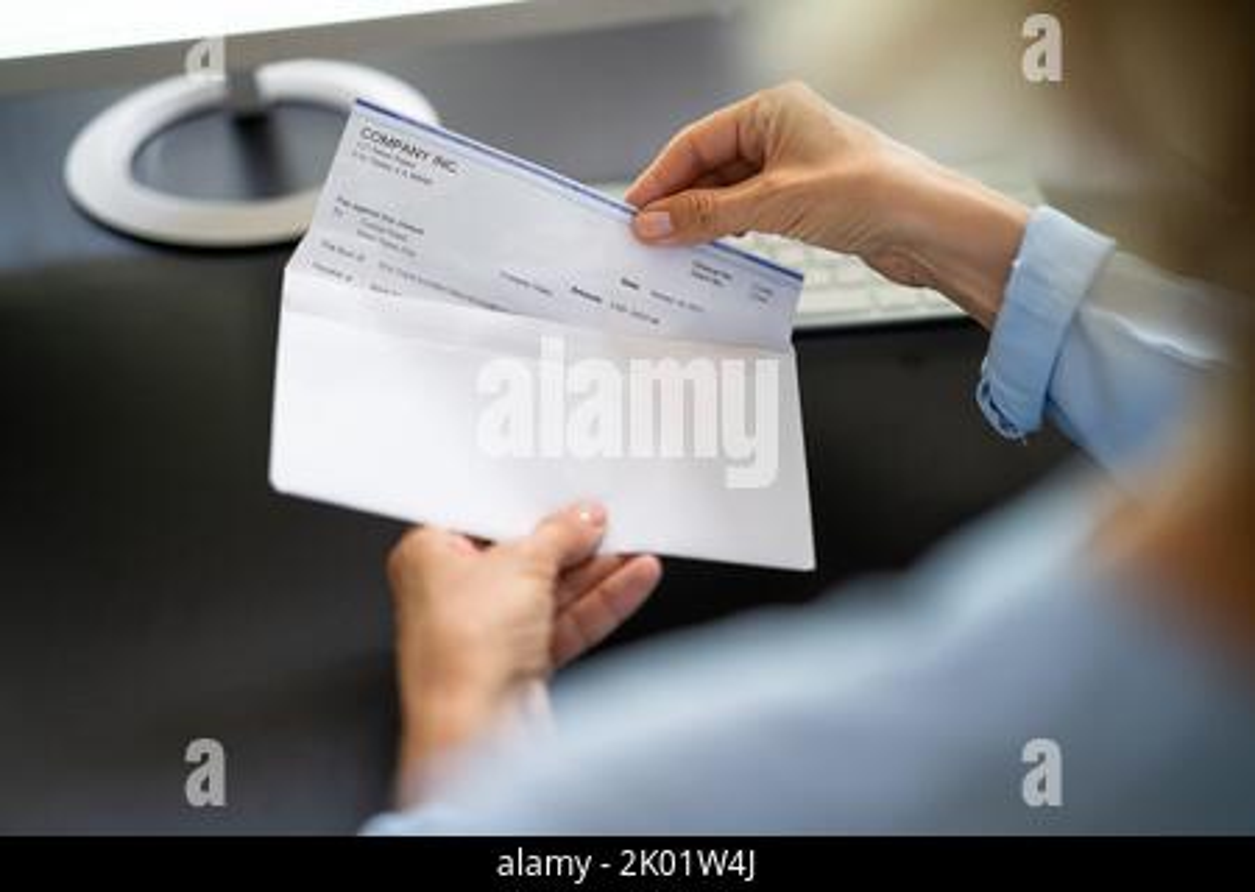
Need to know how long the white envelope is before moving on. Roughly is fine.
Best guess, 237 millimetres.
